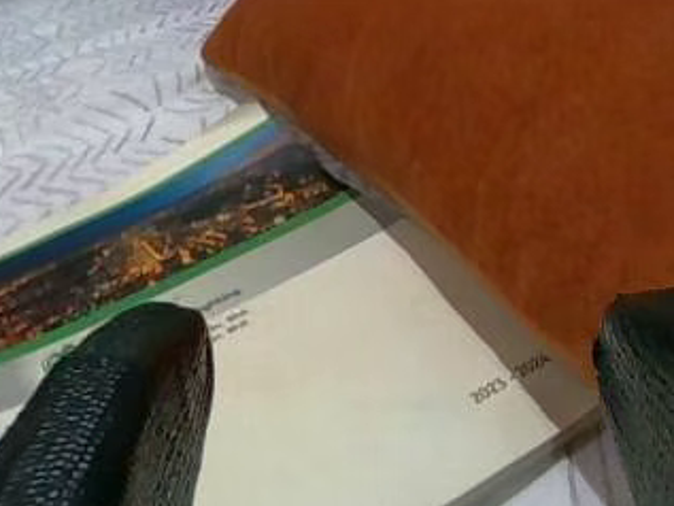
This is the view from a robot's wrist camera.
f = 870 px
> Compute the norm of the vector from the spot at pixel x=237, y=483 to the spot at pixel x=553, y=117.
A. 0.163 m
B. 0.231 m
A.
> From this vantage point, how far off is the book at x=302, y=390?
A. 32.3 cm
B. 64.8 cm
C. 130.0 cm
A.
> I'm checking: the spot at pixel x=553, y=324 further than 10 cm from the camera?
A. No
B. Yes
B.
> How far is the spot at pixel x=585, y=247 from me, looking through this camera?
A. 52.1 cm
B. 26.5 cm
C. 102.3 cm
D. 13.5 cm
B.
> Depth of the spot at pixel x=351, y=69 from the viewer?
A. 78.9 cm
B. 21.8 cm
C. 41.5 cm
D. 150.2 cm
C.
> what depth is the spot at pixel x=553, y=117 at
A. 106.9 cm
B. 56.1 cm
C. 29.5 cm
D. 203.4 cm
C.
